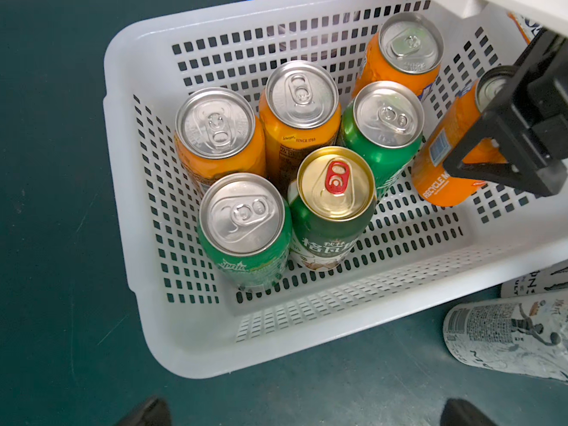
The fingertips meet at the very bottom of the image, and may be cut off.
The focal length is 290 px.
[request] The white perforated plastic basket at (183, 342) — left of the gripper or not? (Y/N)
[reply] Y
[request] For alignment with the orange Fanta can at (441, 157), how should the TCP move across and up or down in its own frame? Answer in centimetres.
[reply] In the end effector's frame, pointing the fingers straight at the orange Fanta can at (441, 157) calls for a shift of 11.2 centimetres right and 4.4 centimetres up.
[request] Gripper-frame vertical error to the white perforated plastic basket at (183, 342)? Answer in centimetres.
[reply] The gripper's vertical error to the white perforated plastic basket at (183, 342), expressed in its own frame, is 4.5 centimetres down.
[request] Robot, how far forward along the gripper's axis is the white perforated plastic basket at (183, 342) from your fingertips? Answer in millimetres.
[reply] That'd be 80 millimetres.
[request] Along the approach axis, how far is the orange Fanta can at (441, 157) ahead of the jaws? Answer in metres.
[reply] The orange Fanta can at (441, 157) is 0.185 metres ahead.
